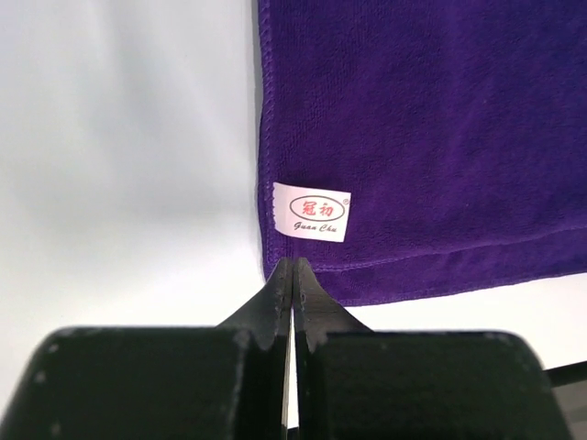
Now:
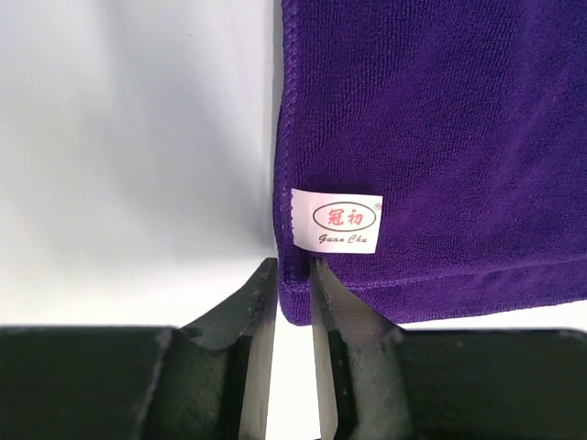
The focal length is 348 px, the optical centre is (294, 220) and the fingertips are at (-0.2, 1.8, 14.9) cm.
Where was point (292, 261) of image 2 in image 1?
[275, 243]
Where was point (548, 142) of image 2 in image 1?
[485, 137]
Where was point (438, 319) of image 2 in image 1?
[410, 300]
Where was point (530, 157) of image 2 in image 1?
[471, 150]
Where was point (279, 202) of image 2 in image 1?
[263, 193]
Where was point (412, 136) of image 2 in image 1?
[370, 134]
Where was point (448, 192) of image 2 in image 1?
[406, 181]
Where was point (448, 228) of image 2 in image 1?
[409, 213]
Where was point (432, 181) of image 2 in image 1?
[390, 172]
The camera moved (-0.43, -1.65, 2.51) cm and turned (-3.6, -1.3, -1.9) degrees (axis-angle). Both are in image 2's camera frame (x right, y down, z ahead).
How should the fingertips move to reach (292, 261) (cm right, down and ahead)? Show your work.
In image 1: (275, 243)
Lens distortion: small
Without the rotation = (275, 243) rotated by (3.6, 1.3, 1.9) degrees = (283, 221)
Shift in y = 221 - 261 = -40 px
Pixels from centre = 221 - 220 = 1 px
Depth = (focal length * move down - pixels from centre * move ahead) / shift = (348 * (-1.65) - 1 * 2.51) / (-40) = (-574.2 - 2.51) / (-40) = -576.71 / (-40) = 14.4 cm
Right of the camera = (x - centre x) * depth / focal length = (292 - 294) * 14.4 / 348 = -0.1 cm
Down from the camera = (y - centre y) * depth / focal length = (261 - 220) * 14.4 / 348 = 1.7 cm
From the fingertips = (right, down, depth) - fingertips = (-0.1, 1.7, 14.4) - (-0.2, 1.8, 14.9) = (0.1, -0.1, -0.5) cm
Between the fingers? yes
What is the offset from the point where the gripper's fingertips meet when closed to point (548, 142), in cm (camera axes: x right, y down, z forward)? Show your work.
In image 1: (485, 137)
Lens distortion: too large to triangulate
Depth by eye: about 14.5 cm
Right of the camera: about 11.0 cm
Down from the camera: about -3.3 cm
From the fingertips = (right, down, depth) - fingertips = (11.0, -3.3, 14.5) - (-0.2, 1.8, 14.9) = (11.2, -5.1, -0.4) cm
Between the fingers? no
